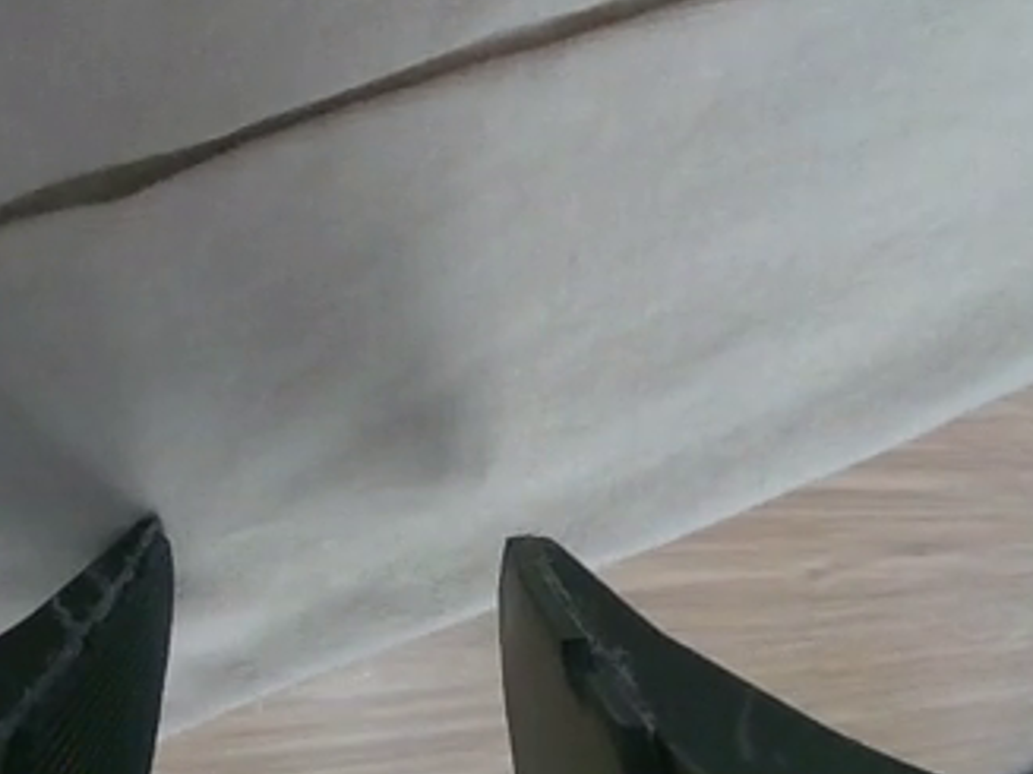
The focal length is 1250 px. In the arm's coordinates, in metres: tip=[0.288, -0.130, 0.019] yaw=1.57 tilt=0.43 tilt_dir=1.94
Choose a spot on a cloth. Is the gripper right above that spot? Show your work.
Cloth: at (822, 36)
Spot straight below the gripper: (306, 493)
Error right in the image: about 0.064 m
Error up in the image: about 0.051 m
Image right, in the arm's axes = (cos(yaw), sin(yaw)) = (cos(1.57), sin(1.57)) = (0.001, 1.000)
Image up, in the arm's axes = (-sin(yaw), cos(yaw)) = (-1.000, 0.001)
Move = error right * image right + error up * image up = 0.064 * (0.001, 1.000) + 0.051 * (-1.000, 0.001) = (-0.051, 0.064) m
Target = tip + move = (0.288, -0.130) + (-0.051, 0.064) = (0.237, -0.066) m
Distance to move = sqrt((-0.051)^2 + 0.064^2) = 0.082 m
Lined up (within 0.02 m)? 0.082 >= 0.02, so no
